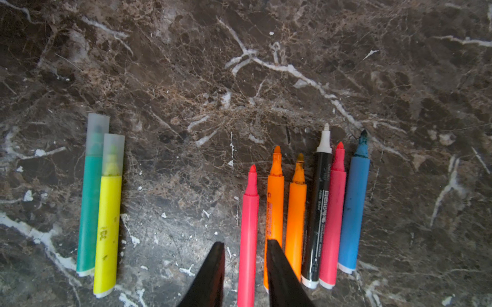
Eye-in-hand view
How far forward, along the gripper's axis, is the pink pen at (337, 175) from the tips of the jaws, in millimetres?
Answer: 68 mm
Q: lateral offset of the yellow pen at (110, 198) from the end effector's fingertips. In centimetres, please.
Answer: 12.0 cm to the left
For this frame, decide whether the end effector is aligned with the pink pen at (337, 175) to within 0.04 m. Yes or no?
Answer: no
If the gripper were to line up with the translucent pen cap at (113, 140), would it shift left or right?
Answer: left
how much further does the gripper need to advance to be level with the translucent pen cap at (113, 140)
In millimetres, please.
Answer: 79 mm
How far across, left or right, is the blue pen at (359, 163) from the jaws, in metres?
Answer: 0.103 m to the right
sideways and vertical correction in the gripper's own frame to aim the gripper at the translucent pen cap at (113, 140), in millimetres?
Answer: 119 mm to the left, then 28 mm up
